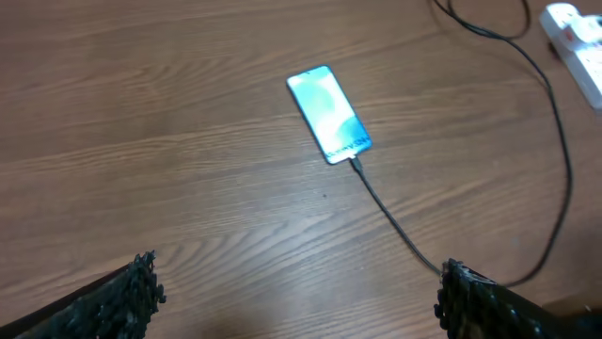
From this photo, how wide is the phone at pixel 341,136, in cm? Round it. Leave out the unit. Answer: 7
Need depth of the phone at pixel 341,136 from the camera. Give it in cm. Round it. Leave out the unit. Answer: 46
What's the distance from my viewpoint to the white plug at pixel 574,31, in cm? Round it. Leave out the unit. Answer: 51
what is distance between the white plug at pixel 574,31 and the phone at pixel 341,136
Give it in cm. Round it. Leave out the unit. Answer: 44
